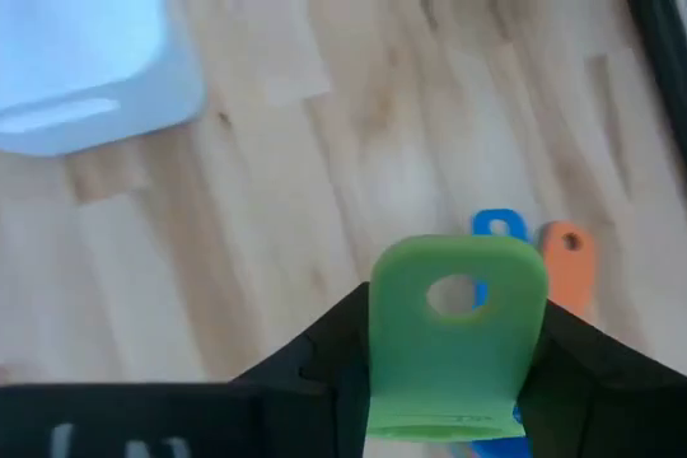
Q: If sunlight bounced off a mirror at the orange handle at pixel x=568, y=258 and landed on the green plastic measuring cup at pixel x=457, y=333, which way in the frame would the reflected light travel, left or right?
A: left
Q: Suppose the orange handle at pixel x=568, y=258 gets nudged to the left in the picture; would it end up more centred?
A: yes
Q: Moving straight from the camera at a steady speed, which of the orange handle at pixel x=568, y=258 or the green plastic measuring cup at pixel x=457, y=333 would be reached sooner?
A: the green plastic measuring cup
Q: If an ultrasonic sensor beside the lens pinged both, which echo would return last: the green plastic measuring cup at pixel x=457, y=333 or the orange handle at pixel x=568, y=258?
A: the orange handle
